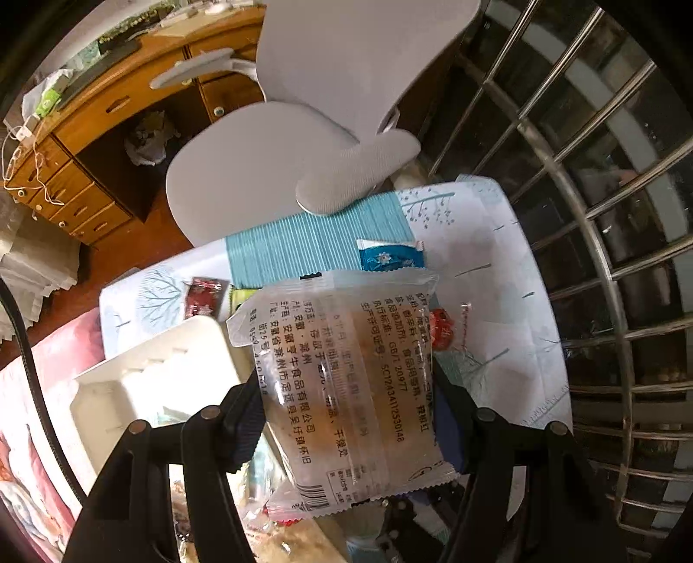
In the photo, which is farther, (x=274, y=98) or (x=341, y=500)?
(x=274, y=98)

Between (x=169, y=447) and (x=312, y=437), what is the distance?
0.05 meters

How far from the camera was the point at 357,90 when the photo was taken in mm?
402

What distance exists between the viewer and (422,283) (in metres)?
0.12

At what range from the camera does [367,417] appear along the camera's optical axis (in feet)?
0.29

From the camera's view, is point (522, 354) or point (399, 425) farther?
point (522, 354)

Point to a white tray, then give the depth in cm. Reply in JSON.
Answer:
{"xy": [164, 368], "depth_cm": 25.8}

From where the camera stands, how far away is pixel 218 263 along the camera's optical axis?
0.29 m

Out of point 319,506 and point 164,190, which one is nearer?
point 319,506

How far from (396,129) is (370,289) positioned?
37.1cm

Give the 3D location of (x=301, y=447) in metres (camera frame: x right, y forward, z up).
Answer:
(-0.016, 0.085, -0.055)

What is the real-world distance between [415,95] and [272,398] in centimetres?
73.1

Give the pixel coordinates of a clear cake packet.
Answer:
[346,381]

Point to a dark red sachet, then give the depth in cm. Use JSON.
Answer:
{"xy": [203, 298], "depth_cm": 27.5}

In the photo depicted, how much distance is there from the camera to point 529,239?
48.4 centimetres

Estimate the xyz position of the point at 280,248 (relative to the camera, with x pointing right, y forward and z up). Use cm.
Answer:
(-7.5, 30.2, 5.3)

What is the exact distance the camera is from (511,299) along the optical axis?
32.5 cm

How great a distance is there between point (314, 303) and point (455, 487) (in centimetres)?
22.5

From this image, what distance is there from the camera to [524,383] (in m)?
0.30

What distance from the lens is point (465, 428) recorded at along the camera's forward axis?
69 mm
